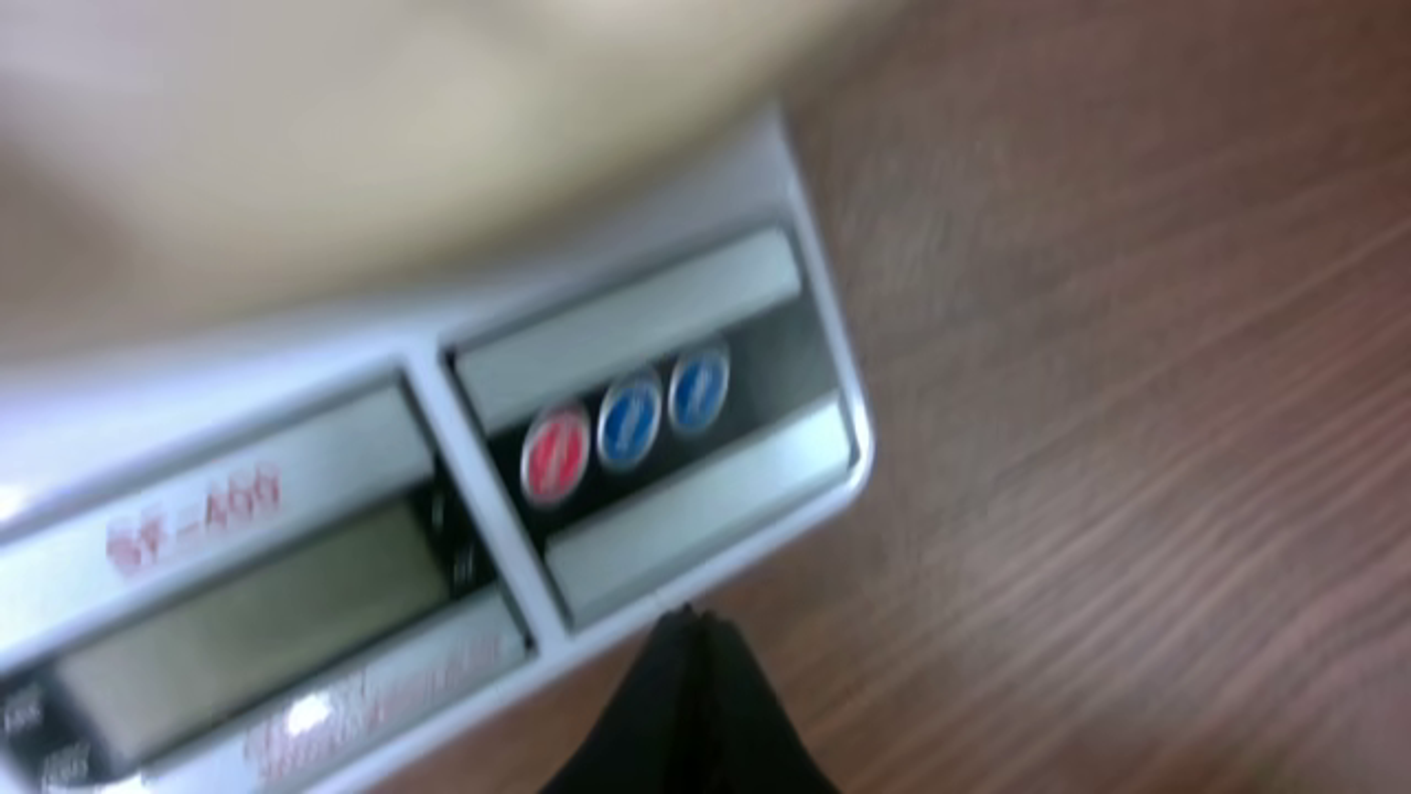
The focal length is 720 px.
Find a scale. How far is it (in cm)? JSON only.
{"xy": [360, 503], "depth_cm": 11.0}
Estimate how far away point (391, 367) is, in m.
0.109
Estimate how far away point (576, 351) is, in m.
0.121
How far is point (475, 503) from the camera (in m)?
0.117
